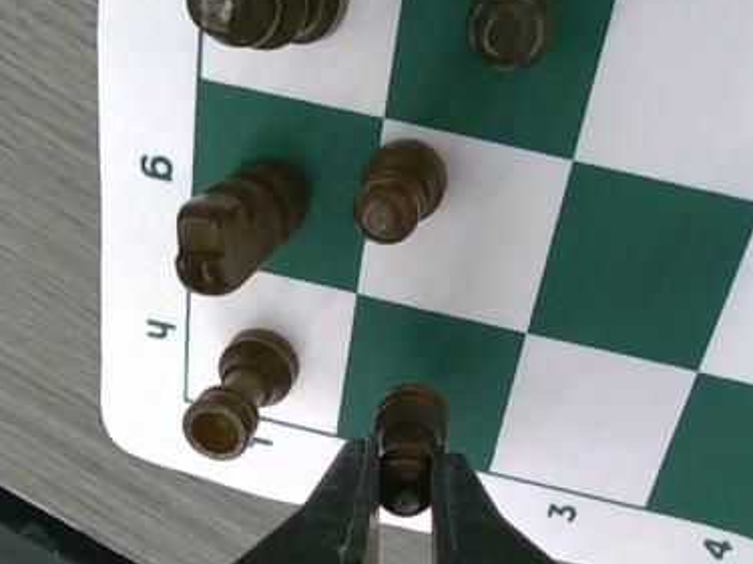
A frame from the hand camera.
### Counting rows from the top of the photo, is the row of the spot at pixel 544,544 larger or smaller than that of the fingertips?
The row number is larger for the spot at pixel 544,544.

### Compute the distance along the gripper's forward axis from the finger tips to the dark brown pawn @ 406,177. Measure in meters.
Something like 0.031 m.

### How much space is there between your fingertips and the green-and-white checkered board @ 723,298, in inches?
I'd put it at 2.8 in.

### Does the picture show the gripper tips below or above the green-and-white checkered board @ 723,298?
In the picture, the gripper tips are below the green-and-white checkered board @ 723,298.

